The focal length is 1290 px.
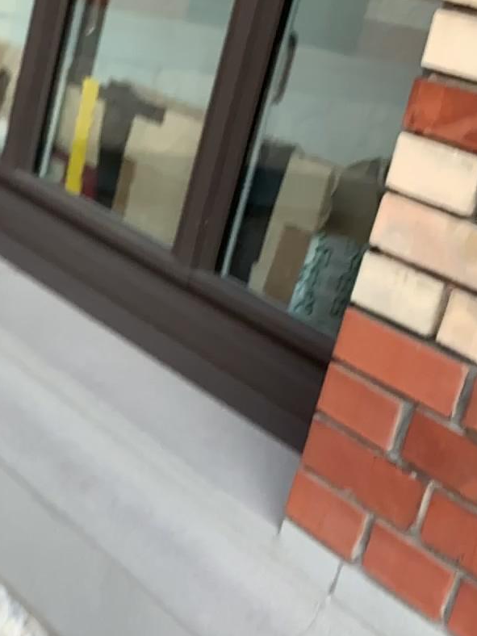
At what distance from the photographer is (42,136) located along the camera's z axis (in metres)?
2.53

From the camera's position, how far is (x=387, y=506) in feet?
4.86

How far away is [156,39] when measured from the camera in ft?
9.59

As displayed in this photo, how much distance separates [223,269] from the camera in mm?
2118

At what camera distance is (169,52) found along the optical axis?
2918 millimetres

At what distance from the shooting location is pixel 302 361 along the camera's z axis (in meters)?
1.96

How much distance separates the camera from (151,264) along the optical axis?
2169 millimetres

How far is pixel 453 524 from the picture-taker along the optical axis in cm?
141

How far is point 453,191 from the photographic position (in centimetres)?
141
